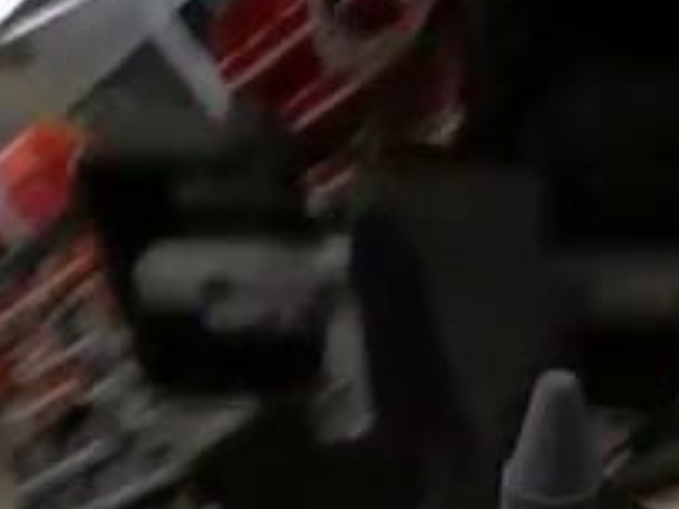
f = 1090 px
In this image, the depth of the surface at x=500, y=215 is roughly 6.0 in.
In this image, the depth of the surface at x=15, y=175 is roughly 111.1 in.
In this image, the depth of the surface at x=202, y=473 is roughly 95.6 in.
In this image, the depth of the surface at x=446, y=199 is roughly 6.1 in.
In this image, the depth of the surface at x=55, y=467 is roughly 128.3 in.
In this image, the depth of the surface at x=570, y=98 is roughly 6.9 in.
